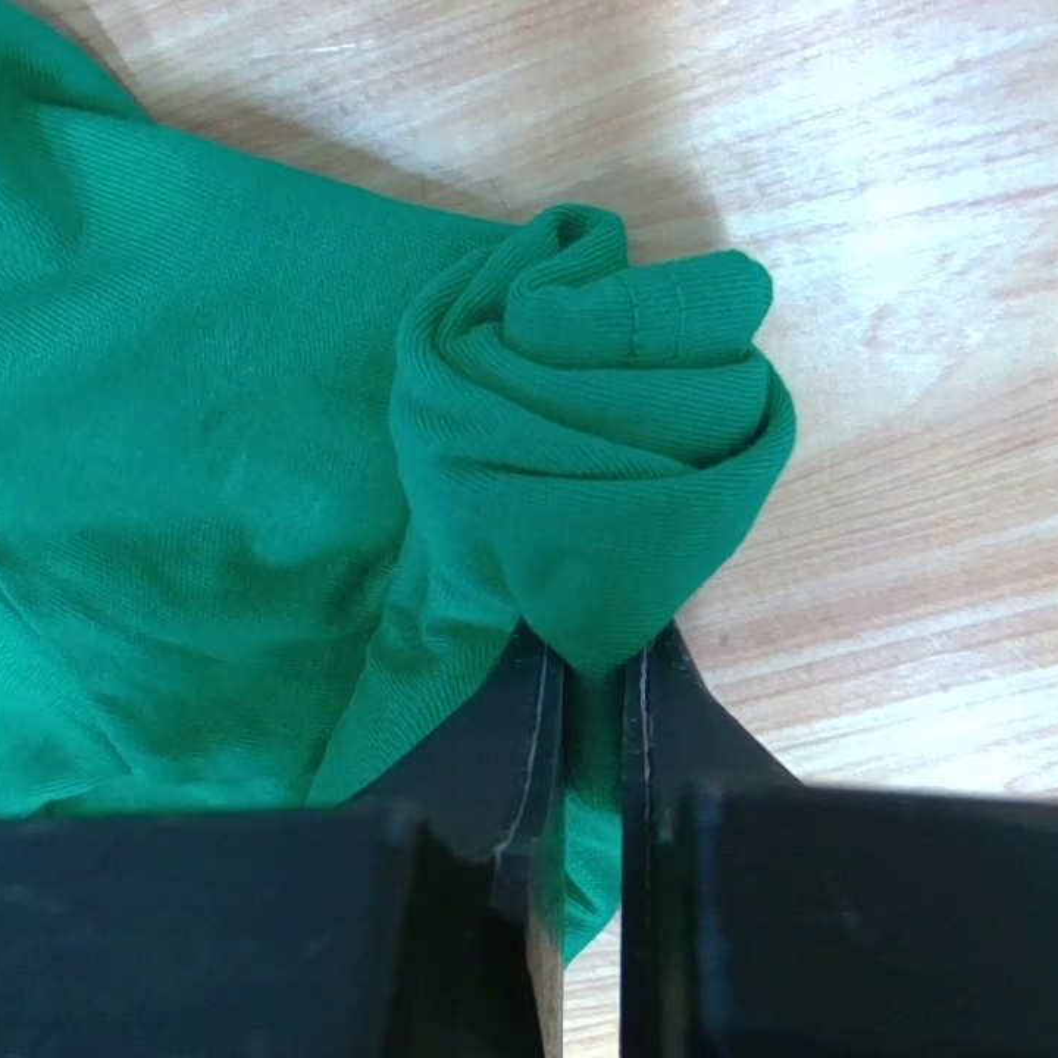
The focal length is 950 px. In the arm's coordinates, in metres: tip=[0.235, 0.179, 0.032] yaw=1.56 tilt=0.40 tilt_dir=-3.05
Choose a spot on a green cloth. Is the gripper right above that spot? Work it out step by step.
Green cloth: pixel (163, 428)
Going straight down, the gripper lands at: (593, 582)
Error right in the image ≈ -0.065 m
Error up in the image ≈ 0.031 m
Image right, in the arm's axes = (cos(yaw), sin(yaw)) = (cos(1.56), sin(1.56)) = (0.011, 1.000)
Image up, in the arm's axes = (-sin(yaw), cos(yaw)) = (-1.000, 0.011)
Move = error right · image right + error up · image up = -0.065 · (0.011, 1.000) + 0.031 · (-1.000, 0.011) = (-0.032, -0.065) m
Target = tip + move = (0.235, 0.179) + (-0.032, -0.065) = (0.203, 0.114) m
Length of the move = √((-0.032)² + (-0.065)²) = 0.072 m
Lined up (within 0.02 m)? 0.072 ≥ 0.02, so no
